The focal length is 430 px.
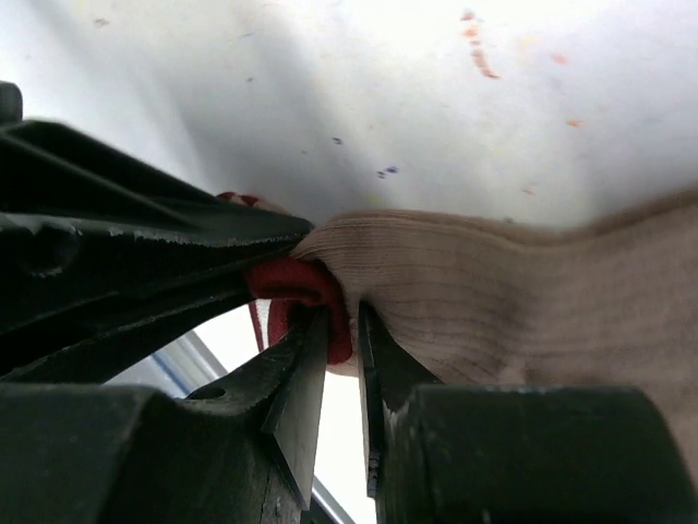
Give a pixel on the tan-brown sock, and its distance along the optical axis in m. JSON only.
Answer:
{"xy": [491, 296], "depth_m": 0.113}

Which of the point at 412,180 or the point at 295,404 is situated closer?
the point at 295,404

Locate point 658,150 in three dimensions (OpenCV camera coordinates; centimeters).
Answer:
(5.6, -2.0, 7.8)

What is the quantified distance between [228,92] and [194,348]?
0.188 metres

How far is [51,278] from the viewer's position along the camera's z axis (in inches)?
2.88

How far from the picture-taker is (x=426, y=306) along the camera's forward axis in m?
0.125

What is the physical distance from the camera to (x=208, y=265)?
10.3 centimetres

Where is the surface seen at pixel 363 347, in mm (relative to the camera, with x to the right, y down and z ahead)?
(1, 22, 106)

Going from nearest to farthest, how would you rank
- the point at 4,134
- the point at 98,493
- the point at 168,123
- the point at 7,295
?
1. the point at 98,493
2. the point at 7,295
3. the point at 4,134
4. the point at 168,123

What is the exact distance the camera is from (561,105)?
0.083 meters

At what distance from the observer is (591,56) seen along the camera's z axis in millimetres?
75

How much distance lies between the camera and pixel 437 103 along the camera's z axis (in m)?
0.095

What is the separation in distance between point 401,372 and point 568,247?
0.048m

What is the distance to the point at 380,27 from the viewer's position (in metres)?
0.092

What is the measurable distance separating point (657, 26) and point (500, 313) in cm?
7.0

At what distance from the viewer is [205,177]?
0.515ft

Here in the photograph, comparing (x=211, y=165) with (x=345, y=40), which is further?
(x=211, y=165)

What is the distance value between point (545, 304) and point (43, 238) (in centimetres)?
10.5
